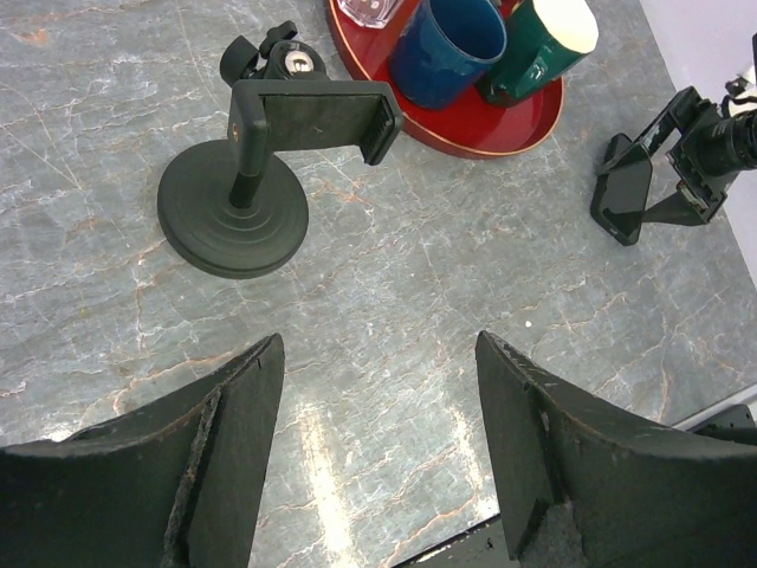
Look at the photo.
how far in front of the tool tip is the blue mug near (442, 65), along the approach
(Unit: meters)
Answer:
Approx. 0.336 meters.
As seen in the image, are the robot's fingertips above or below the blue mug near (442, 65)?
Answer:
In the image, the robot's fingertips are below the blue mug near (442, 65).
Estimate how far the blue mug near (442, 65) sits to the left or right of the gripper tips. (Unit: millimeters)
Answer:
Roughly 54 millimeters right for the blue mug near (442, 65).
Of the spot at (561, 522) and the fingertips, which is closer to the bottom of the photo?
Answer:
The spot at (561, 522) is closer to the bottom edge than the fingertips.
